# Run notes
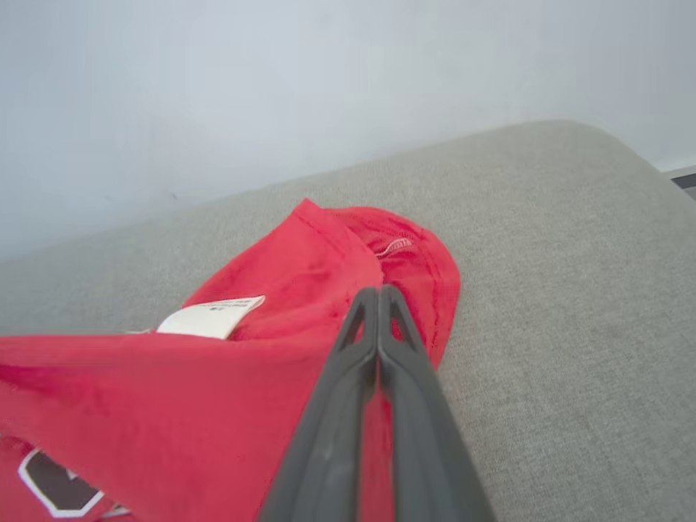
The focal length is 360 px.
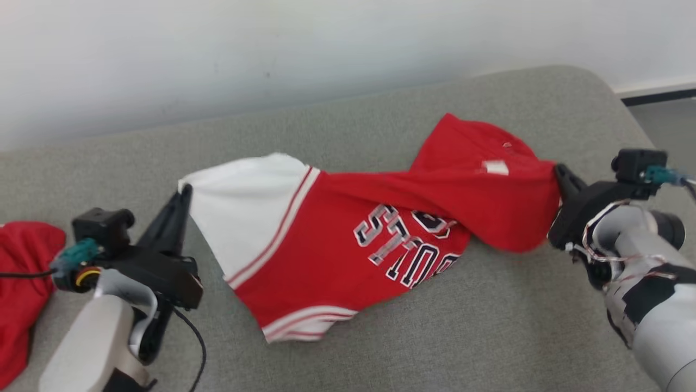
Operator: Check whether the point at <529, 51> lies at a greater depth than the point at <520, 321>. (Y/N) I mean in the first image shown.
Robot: Y
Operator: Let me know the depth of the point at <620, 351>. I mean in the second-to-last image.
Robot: 167 mm
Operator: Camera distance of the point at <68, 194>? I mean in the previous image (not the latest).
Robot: 547 mm
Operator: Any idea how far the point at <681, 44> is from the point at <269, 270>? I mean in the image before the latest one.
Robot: 603 mm
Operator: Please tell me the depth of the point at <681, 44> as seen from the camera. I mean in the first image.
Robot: 424 mm
